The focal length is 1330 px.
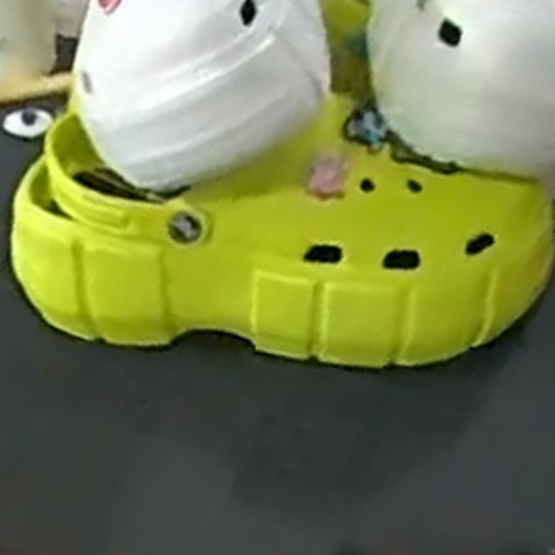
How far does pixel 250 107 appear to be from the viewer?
53.7 centimetres

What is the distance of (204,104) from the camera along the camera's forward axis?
0.531 metres

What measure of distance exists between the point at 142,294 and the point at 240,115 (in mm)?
130

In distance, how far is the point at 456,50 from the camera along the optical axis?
0.586 m

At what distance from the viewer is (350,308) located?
614 mm

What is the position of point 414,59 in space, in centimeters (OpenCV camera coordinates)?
(6.0, -9.6, 59.2)

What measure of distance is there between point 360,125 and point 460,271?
85 millimetres

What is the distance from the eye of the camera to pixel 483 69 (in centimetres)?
58.4

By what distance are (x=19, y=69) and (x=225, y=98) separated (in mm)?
391

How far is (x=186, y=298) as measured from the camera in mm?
634

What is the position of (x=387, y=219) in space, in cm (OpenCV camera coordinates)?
(5.1, -2.7, 62.0)

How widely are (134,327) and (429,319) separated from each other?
14.4 centimetres

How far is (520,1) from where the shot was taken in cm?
60.2

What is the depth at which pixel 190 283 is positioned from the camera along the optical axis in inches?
24.75

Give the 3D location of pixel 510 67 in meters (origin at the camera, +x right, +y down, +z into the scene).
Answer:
(0.101, -0.091, 0.590)

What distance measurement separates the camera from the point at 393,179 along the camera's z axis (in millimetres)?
626

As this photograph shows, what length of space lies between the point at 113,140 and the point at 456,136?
0.149 metres

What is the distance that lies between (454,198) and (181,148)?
14.8 cm
